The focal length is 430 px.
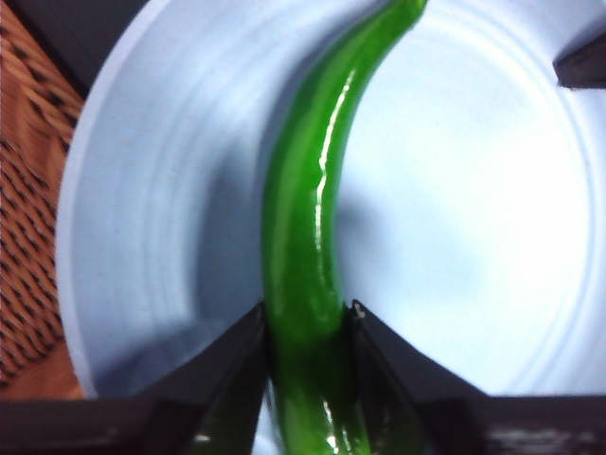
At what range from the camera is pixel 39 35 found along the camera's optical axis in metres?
0.17

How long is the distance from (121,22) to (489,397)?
0.634 feet

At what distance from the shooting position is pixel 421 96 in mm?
192

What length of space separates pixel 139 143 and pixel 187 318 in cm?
6.4

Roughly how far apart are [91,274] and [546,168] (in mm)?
191

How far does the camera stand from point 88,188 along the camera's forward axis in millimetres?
127

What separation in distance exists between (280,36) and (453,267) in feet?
0.41

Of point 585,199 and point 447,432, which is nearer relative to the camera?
point 447,432

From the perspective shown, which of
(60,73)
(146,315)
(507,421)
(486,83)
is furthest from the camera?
(486,83)

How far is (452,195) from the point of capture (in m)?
0.20

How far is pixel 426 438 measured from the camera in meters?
0.07

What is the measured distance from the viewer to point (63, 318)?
0.411 feet

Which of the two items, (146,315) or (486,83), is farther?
(486,83)

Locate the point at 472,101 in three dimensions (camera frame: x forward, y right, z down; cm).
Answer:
(19.4, 7.3, -5.7)

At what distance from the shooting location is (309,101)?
132 millimetres

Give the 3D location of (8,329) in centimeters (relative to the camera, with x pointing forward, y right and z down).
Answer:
(20.2, -14.1, 4.7)

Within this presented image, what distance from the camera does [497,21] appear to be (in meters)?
0.19
